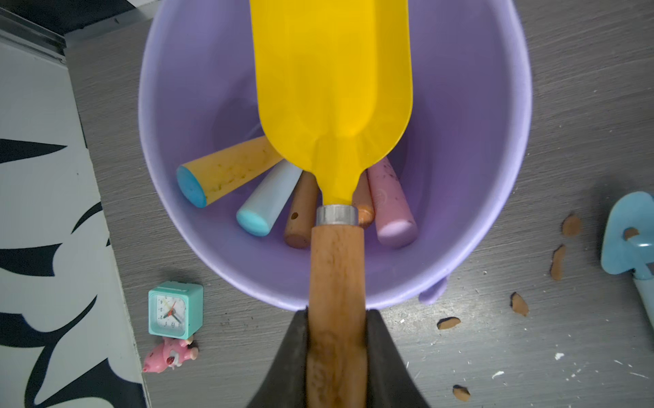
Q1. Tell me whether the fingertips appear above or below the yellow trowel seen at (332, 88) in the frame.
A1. below

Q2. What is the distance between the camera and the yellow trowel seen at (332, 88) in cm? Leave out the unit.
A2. 10.1

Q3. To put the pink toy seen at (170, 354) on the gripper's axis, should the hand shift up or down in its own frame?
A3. down

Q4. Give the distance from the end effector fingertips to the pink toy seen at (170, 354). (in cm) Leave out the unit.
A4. 35.1

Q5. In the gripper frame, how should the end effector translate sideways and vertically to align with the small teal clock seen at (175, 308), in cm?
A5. 21.2 to the left / 17.6 down

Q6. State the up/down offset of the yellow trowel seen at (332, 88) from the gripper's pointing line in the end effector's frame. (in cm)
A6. 8.2 up

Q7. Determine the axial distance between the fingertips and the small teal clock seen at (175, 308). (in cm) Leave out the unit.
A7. 14.7

